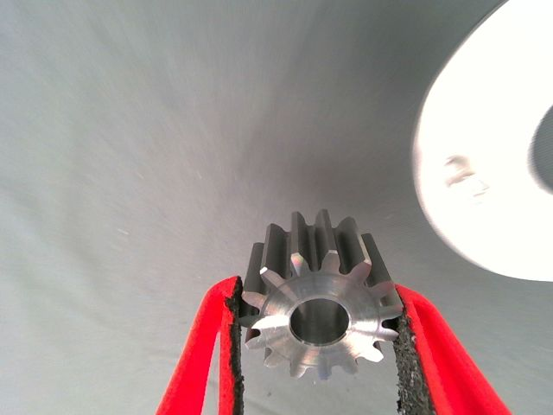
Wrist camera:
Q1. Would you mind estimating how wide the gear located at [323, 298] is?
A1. Roughly 0.038 meters.

